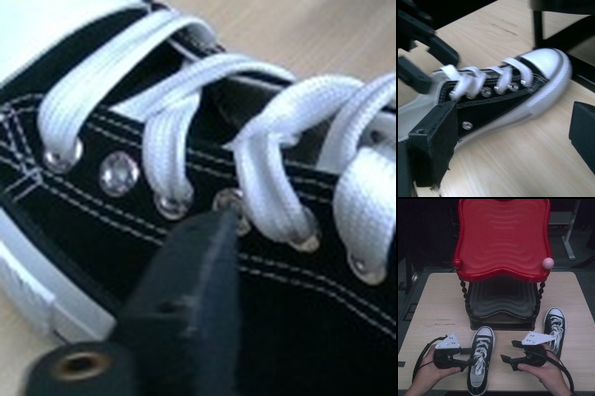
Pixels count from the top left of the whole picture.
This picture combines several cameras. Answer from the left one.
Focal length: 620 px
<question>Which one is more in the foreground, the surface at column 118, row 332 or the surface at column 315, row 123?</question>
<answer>The surface at column 118, row 332</answer>
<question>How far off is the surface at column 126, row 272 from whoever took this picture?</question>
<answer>About 5.6 in</answer>
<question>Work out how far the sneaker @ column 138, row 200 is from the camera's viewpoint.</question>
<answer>About 5.6 in</answer>
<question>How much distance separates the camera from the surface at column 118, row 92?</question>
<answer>About 6.1 in</answer>
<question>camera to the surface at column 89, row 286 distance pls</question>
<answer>About 5.8 in</answer>
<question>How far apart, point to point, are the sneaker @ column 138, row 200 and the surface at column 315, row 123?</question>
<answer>About 1.7 in</answer>
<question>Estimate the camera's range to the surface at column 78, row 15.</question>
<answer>About 6.7 in</answer>
